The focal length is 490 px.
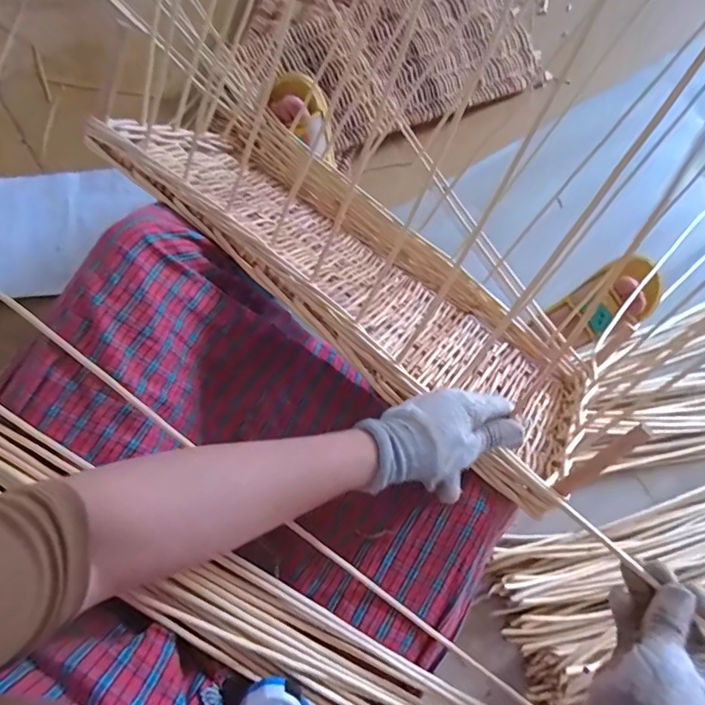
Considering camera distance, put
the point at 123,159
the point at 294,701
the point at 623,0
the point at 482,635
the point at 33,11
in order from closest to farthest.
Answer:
the point at 294,701 → the point at 123,159 → the point at 482,635 → the point at 33,11 → the point at 623,0

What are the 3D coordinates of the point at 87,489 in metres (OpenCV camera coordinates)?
(-0.161, 0.083, 0.297)

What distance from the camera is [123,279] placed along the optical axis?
0.441 meters

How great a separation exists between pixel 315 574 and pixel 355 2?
39.24 inches

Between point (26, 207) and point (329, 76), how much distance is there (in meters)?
0.569

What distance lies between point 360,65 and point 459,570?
87.0cm

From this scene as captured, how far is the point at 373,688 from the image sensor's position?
1.355 ft

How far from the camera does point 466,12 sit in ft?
3.159

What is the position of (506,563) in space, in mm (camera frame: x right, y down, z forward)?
(243, 332, 772)

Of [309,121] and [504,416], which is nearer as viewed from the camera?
[504,416]

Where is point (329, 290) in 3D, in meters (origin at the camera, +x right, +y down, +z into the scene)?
(-0.027, -0.073, 0.574)

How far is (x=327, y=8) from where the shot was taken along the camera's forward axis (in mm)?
920

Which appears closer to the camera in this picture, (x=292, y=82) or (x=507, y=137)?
(x=292, y=82)

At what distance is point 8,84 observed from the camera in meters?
0.924

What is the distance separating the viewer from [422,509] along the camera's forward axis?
457 mm

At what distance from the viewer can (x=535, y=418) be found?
571 millimetres

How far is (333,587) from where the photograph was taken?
0.437 metres

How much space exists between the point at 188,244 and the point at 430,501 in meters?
0.342

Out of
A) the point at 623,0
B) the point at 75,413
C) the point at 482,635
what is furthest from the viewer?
the point at 623,0

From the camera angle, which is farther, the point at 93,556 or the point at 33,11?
the point at 33,11

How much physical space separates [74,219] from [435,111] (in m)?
0.675

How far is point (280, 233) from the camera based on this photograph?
619mm

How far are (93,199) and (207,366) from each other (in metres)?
0.513
